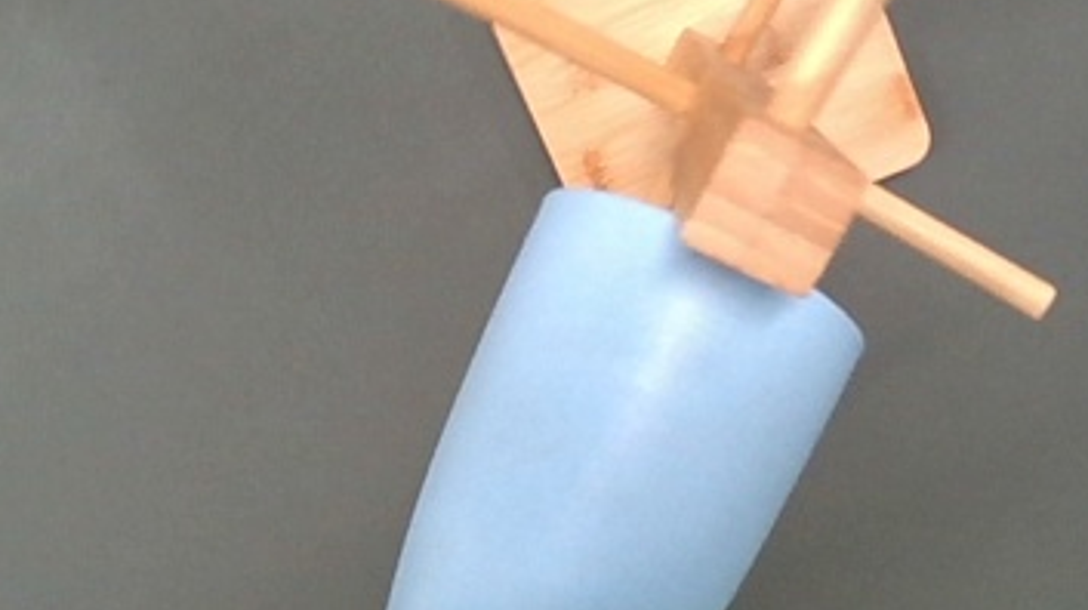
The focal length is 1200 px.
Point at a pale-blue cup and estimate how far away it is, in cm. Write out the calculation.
Location: (648, 398)
Edges: (451, 418), (748, 566)
Size in pixels = √((748 − 451)² + (566 − 418)²) = 332 px
True size ≈ 6.8 cm
Distance = focal length × true size / size in pixels = 1200 × 6.8 / 332 = 24.6 cm
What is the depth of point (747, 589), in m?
0.598
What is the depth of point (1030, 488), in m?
0.586
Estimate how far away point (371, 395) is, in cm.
57.4
